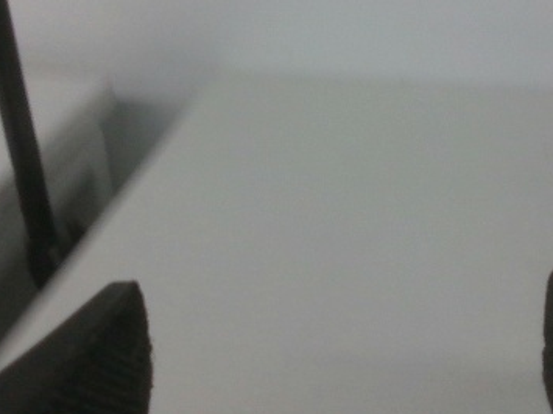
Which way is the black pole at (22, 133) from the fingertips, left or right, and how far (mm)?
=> 208 left
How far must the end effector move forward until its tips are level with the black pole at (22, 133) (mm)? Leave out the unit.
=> 346
